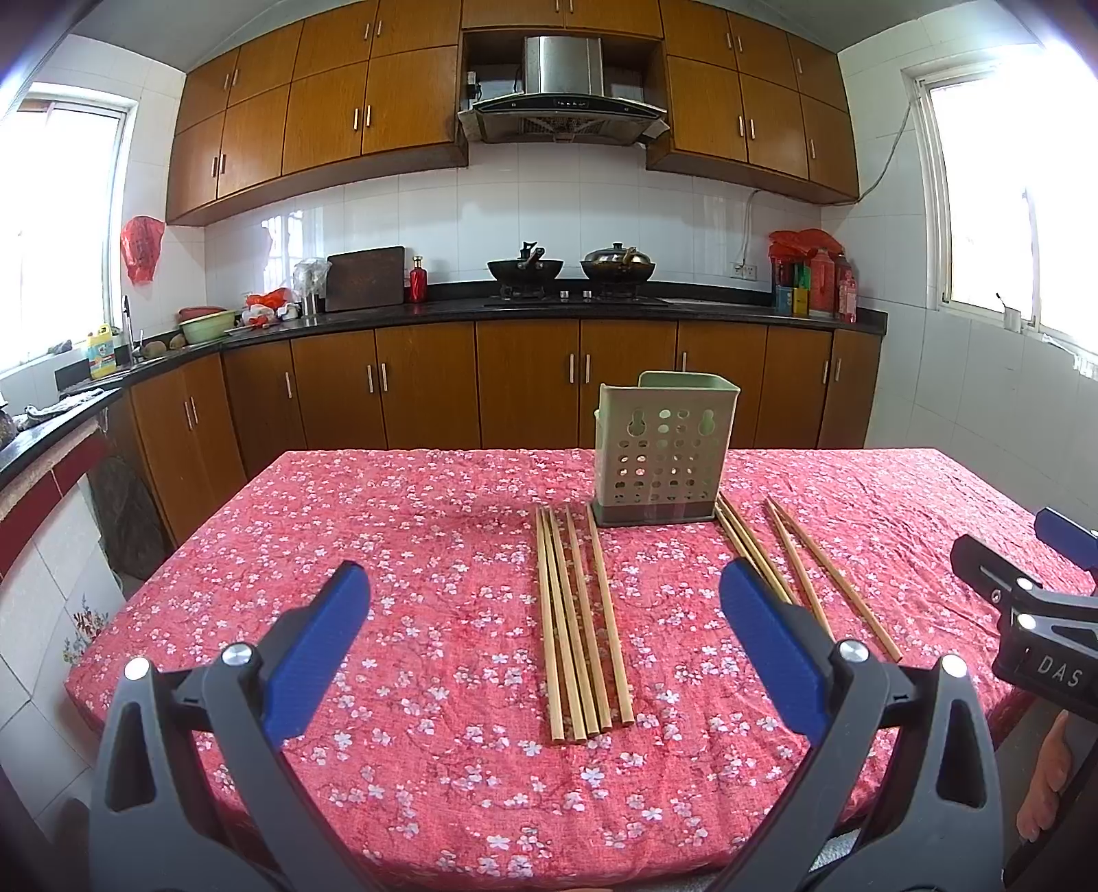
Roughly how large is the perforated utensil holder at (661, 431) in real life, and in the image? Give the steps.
Actual size: about 16.0 cm
Edges: (665, 523), (667, 372)
Size in the image = sqrt((667 - 665)^2 + (523 - 372)^2) = 151 px
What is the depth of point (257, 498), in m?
0.46
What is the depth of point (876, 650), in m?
0.23
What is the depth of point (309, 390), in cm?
153.7
